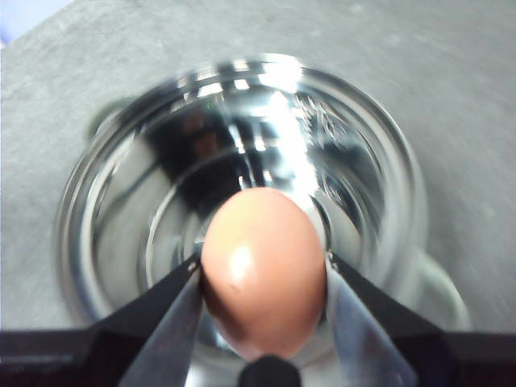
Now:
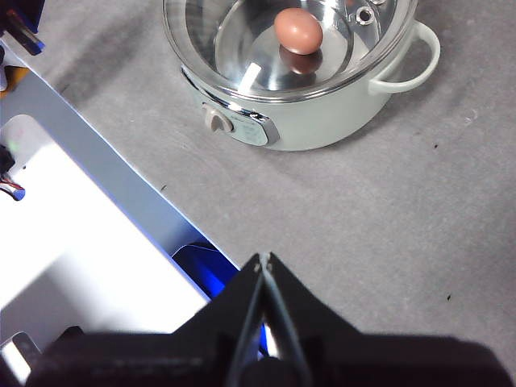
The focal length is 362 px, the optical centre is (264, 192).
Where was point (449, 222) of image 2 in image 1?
out of view
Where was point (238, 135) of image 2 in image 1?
out of view
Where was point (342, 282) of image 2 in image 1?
out of view
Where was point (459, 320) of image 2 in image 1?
out of view
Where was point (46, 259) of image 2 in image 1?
out of view
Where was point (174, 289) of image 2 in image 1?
out of view
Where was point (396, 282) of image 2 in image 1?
out of view
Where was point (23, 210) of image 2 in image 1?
out of view
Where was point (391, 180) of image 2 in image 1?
out of view
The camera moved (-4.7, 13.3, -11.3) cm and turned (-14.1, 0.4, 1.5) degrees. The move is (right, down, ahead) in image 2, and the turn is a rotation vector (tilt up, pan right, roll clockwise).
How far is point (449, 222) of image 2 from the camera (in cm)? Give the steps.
Same point in image 1: out of view, so can't triangulate
Depth ≈ 39.4 cm
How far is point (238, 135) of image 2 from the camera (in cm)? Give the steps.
Same point in image 1: out of view, so can't triangulate
Depth ≈ 39.0 cm
